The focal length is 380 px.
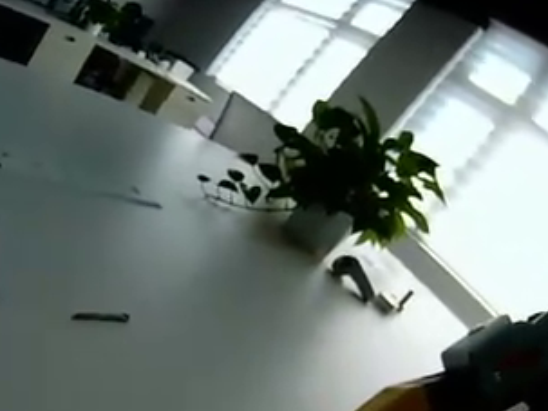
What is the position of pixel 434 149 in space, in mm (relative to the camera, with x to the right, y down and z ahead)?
(1102, -436, 2493)

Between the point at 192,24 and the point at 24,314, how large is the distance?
520.1 cm

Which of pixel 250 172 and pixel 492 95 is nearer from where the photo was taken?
pixel 250 172

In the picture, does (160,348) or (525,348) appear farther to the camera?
(160,348)

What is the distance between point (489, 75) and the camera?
2385 mm

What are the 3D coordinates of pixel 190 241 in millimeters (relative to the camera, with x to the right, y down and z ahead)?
(-115, 47, 519)

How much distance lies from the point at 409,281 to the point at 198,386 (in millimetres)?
1392

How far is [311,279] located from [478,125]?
2237 millimetres

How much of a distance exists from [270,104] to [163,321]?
3380mm

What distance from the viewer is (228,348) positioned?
1.164ft

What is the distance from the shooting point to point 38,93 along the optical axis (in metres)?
0.664

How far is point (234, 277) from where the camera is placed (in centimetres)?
50.4

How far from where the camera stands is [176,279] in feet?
1.337

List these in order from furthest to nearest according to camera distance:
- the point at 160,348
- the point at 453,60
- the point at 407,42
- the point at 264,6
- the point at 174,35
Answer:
the point at 174,35, the point at 264,6, the point at 407,42, the point at 453,60, the point at 160,348

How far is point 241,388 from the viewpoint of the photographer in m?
0.312

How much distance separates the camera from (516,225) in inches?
81.03

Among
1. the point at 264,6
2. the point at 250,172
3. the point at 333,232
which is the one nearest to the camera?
the point at 333,232

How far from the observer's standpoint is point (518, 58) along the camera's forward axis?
2281 mm

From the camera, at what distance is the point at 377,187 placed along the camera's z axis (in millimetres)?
816

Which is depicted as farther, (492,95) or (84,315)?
(492,95)

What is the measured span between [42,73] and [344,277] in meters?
0.926

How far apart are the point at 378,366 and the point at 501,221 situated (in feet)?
6.649

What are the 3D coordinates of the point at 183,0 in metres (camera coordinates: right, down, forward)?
(-1.311, -3.050, 4.893)
